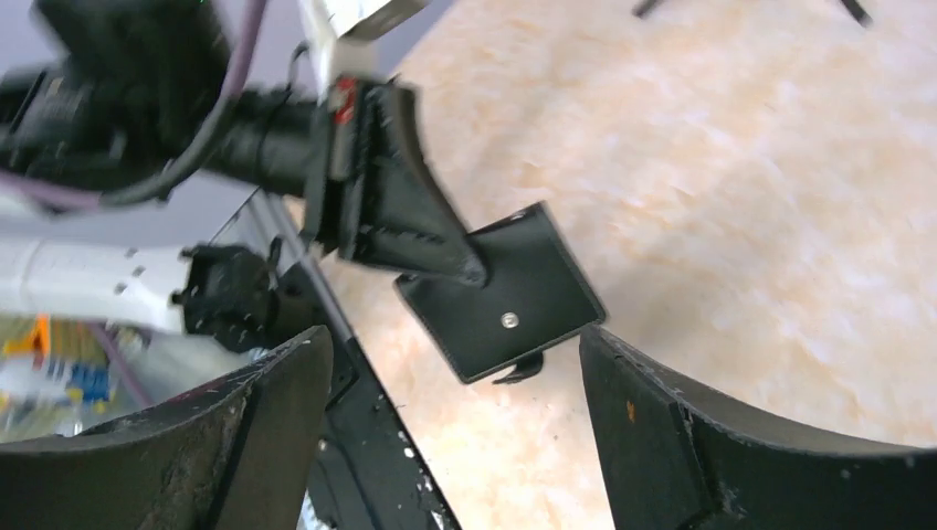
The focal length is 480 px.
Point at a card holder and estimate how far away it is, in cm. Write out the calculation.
Location: (493, 325)
Edges: (432, 337), (572, 257)
Apparent size = √((572 - 432)² + (337 - 257)²) = 161 px
Real size ≈ 9.9 cm
Depth = focal length · real size / apparent size = 480 · 9.9 / 161 = 29.5 cm
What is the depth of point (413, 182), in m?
0.26
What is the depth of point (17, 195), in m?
0.26
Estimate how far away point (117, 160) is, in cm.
24.4
